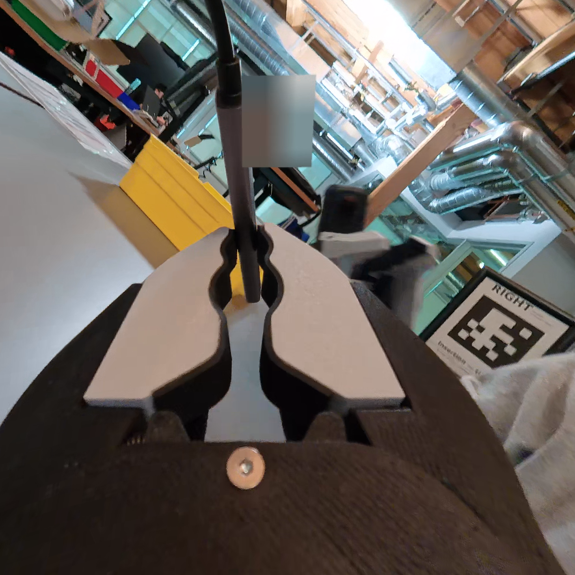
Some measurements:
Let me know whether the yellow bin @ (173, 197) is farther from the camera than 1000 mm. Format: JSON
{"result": false}
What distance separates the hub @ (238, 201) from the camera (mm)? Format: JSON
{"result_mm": 111}
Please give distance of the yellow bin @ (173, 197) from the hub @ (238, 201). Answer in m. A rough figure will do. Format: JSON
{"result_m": 0.42}
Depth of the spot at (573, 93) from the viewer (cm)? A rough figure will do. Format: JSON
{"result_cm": 279}
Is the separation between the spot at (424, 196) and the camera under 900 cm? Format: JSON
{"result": true}
